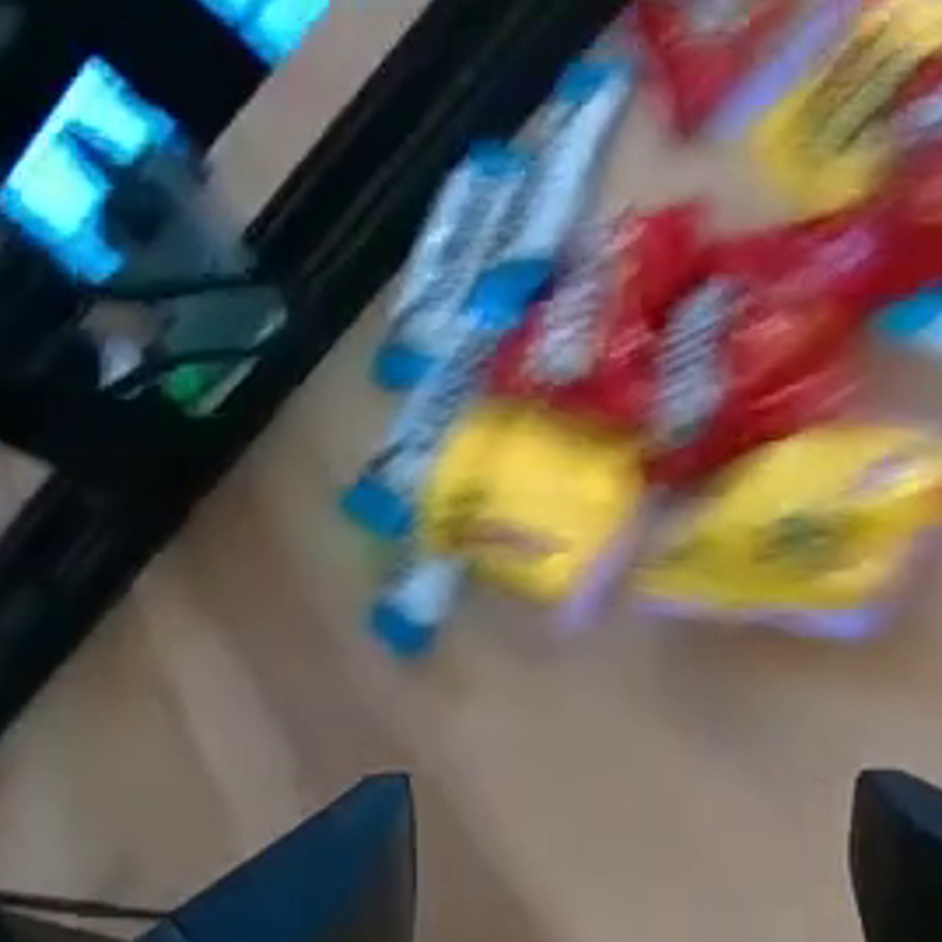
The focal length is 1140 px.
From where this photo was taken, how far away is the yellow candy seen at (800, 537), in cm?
approximately 27.6 centimetres
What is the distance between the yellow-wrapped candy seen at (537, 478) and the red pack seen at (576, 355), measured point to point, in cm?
approximately 4.0 centimetres
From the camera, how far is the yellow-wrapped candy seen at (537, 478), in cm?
approximately 33.4 centimetres
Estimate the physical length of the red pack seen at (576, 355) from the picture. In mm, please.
approximately 76 millimetres
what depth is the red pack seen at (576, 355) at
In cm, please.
approximately 34.1 centimetres
